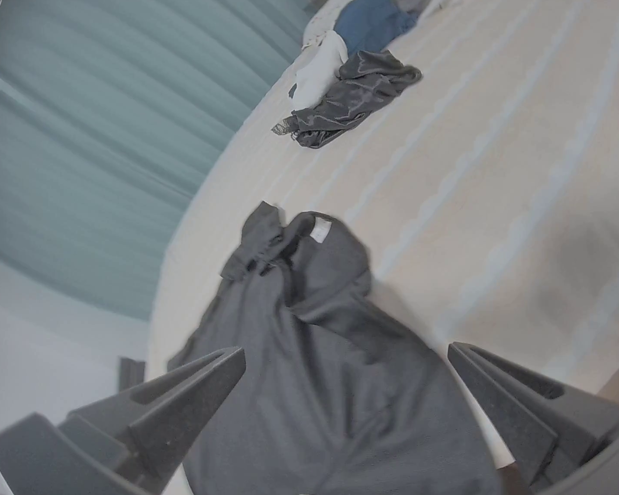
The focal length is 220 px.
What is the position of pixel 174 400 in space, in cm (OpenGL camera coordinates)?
(-4.1, -4.5, -5.4)

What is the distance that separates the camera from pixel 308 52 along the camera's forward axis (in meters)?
0.83

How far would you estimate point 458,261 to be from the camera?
0.15m

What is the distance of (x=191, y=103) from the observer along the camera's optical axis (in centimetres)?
123.8

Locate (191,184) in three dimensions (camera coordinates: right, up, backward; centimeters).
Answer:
(-89.8, 46.1, -157.9)

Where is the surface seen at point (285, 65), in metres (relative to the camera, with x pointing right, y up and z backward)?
(-0.194, 1.213, -1.254)

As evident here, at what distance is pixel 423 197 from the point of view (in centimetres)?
18.9

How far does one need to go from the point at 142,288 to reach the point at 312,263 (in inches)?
95.05

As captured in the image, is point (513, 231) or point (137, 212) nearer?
point (513, 231)

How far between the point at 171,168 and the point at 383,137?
1681 millimetres

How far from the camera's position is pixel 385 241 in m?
0.20

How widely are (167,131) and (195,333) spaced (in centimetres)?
146.2

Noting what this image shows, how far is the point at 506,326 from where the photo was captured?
0.349ft

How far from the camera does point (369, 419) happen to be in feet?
0.47

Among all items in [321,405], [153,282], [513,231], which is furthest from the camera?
[153,282]

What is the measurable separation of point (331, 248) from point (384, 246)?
0.07 metres

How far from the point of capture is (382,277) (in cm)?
19.3

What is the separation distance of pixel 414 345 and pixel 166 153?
180.1cm

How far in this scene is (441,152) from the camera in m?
0.19

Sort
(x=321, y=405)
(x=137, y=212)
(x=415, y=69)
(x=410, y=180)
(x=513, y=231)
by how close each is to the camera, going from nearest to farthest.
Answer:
(x=513, y=231)
(x=321, y=405)
(x=410, y=180)
(x=415, y=69)
(x=137, y=212)

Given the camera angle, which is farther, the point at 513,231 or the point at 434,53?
the point at 434,53

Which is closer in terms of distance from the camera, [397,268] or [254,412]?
[397,268]

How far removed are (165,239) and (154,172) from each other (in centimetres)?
58.0
